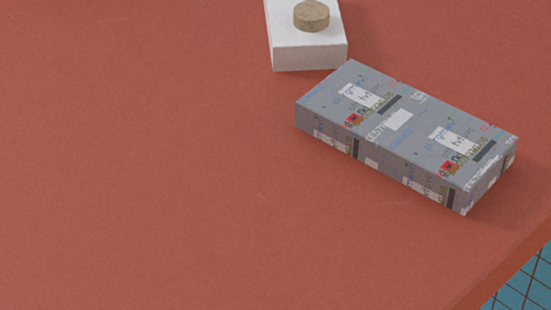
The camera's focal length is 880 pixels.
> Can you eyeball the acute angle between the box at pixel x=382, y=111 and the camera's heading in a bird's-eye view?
51°.
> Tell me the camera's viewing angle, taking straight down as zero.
47°.
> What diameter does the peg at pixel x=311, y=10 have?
21 millimeters.
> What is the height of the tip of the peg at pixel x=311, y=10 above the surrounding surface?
8 millimeters.
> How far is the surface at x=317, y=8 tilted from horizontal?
0°.
